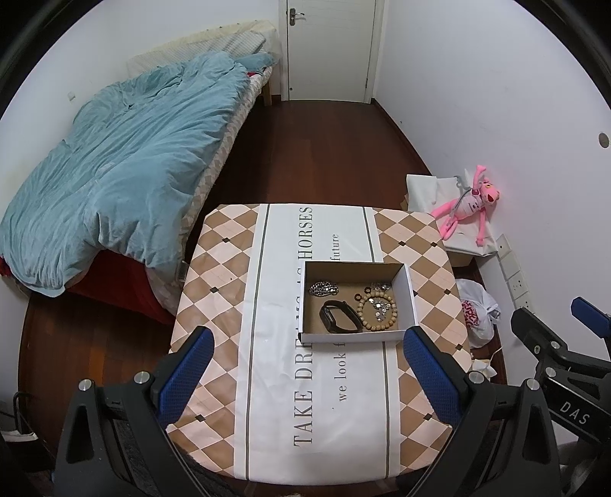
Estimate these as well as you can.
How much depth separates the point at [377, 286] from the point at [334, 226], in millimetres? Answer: 81
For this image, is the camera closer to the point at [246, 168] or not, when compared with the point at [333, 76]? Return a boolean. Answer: true
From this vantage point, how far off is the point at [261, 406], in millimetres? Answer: 314
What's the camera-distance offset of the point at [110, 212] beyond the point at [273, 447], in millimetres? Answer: 64
